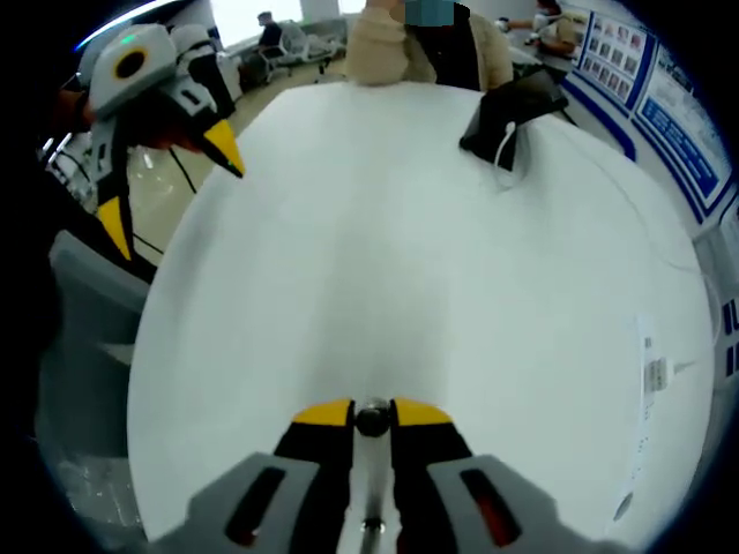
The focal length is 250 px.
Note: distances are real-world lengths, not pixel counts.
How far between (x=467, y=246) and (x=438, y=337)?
82 millimetres

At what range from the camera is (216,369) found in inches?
6.21

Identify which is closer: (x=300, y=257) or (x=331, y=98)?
(x=300, y=257)

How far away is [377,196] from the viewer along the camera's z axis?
21.7 cm

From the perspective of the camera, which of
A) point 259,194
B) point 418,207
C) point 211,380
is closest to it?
point 211,380

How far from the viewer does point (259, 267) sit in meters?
0.193

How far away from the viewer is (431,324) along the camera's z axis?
166mm

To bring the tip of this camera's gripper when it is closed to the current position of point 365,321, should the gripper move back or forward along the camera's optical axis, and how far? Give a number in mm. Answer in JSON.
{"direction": "forward", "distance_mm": 45}

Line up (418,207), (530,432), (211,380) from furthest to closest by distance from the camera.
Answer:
(418,207)
(211,380)
(530,432)

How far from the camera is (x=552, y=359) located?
14.8 centimetres

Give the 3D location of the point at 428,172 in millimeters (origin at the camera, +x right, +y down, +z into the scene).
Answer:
(58, -118, 229)

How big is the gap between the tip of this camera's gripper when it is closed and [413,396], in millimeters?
34

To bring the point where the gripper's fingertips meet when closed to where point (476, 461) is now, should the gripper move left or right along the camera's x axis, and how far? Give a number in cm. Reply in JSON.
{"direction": "right", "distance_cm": 2.6}

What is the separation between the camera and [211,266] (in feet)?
0.646

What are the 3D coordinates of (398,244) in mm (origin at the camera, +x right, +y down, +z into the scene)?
(21, -34, 194)

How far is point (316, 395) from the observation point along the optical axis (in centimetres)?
15.0

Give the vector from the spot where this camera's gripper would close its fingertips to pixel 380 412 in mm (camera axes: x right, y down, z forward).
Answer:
(-1, -6, -30)

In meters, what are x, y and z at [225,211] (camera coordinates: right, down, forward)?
(-0.165, -0.082, 0.225)

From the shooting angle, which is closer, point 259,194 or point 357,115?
point 259,194

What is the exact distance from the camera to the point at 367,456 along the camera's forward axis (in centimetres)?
13.2

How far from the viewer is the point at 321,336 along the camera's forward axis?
0.167m

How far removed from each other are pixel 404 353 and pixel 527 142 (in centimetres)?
34.7

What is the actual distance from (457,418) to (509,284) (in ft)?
0.365

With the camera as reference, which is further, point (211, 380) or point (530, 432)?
point (211, 380)

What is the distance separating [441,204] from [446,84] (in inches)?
19.27

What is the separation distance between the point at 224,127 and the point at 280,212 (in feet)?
0.345

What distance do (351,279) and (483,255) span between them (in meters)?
0.110
